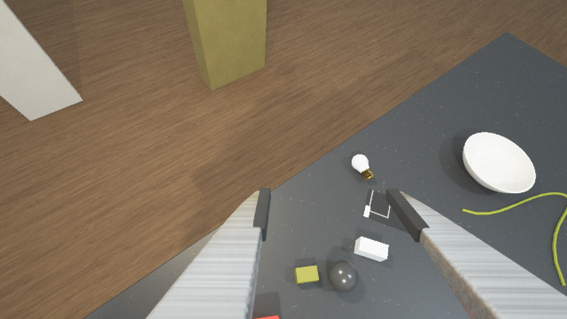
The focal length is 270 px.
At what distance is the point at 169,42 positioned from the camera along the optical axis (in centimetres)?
191.2

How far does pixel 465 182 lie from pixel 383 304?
28.3 centimetres

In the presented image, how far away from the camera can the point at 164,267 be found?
1.268 ft

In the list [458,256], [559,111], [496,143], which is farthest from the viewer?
[559,111]

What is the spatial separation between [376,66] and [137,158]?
171.7cm

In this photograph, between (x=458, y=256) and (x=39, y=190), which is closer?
(x=458, y=256)

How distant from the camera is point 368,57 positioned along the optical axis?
202.0cm

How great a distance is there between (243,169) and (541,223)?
119.2 centimetres

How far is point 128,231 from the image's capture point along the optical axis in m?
1.240

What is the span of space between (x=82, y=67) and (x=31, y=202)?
3.031 ft

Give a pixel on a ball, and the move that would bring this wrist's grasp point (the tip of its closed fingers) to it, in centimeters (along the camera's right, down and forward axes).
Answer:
(343,276), offset (5.7, 13.9, 21.5)

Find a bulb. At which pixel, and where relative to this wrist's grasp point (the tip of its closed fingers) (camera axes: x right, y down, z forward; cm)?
(362, 166), offset (11.6, -0.7, 32.7)

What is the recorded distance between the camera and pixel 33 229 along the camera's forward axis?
120.9 centimetres

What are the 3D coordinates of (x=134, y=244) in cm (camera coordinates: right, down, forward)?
(-68.1, 38.6, 121.5)

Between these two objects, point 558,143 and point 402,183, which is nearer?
point 402,183

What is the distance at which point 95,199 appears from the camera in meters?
1.301

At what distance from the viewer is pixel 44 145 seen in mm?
1424

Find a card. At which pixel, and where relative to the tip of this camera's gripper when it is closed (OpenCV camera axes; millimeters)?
[381, 210], offset (144, 69, 312)

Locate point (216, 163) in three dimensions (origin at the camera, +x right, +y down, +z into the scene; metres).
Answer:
(-0.366, 0.022, 1.457)

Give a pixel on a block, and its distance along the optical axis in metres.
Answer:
(371, 249), 0.400 metres

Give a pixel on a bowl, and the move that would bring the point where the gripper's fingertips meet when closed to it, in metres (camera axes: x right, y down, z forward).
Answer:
(498, 163), offset (0.399, -0.011, 0.378)

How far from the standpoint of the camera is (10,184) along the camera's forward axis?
130.3 cm
